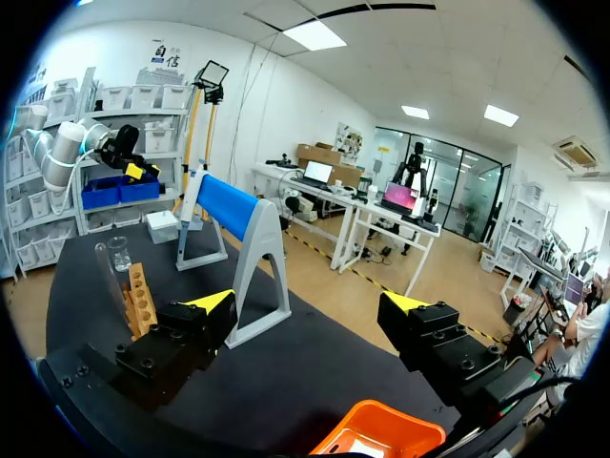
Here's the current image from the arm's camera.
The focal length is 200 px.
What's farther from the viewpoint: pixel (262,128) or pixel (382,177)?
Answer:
pixel (382,177)
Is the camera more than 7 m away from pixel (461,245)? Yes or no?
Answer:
no
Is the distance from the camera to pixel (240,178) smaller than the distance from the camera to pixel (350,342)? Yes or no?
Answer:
no
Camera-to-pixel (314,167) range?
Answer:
around 2.30 m
